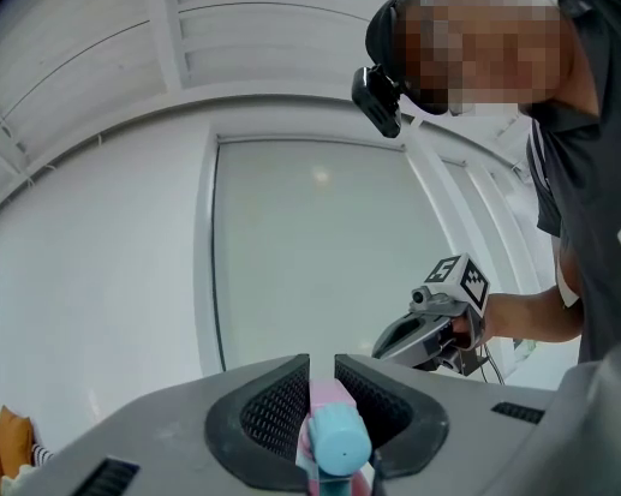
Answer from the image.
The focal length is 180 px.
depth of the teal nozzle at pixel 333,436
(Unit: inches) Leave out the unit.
2.1
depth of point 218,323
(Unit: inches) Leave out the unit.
27.7
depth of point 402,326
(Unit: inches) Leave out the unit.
8.8
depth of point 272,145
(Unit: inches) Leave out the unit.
46.2
